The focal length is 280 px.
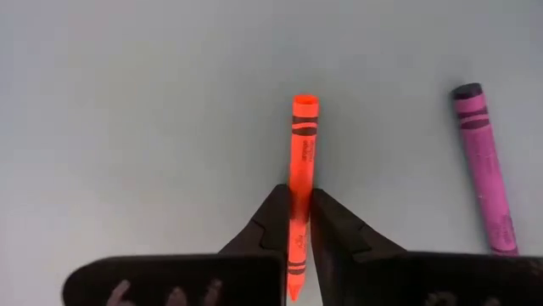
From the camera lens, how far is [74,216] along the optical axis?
12.3 cm

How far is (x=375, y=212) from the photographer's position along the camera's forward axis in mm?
111

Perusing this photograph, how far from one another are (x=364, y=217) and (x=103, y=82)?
0.373ft

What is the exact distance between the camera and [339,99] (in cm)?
9.9

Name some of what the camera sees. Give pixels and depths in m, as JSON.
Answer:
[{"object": "orange-red crayon", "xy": [301, 161], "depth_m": 0.097}, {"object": "purple crayon", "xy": [485, 166], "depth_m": 0.097}]

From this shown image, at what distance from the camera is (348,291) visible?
6.9 centimetres

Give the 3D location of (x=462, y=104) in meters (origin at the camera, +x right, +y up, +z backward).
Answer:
(0.063, 0.017, -0.092)

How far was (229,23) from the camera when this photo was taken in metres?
0.092

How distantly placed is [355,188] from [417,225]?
30 millimetres

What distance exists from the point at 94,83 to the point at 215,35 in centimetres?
5.0

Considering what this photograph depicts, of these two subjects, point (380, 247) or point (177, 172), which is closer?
point (380, 247)

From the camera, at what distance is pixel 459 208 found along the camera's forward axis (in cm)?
10.6

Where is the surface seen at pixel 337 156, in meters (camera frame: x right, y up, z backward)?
(0.024, -0.001, -0.105)

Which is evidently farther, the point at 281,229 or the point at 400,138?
the point at 400,138

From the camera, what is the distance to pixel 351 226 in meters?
0.072

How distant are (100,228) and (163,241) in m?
0.029

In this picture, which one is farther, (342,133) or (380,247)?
(342,133)

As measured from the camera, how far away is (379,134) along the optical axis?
0.332 feet
